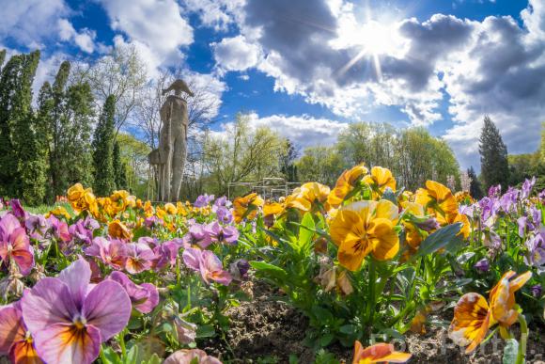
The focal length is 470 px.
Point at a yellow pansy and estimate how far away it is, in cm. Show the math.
Location: (484, 313)
Endpoints: (453, 340), (531, 272)
Size in pixels = sqrt((531 - 453)**2 + (340 - 272)**2) = 103 px
Actual size ~ 6.6 cm
Distance from the camera = focal length * actual size / size in pixels = 470 * 6.6 / 103 = 30.1 cm
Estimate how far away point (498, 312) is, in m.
0.285
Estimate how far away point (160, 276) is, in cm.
40.2
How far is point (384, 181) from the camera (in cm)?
38.4
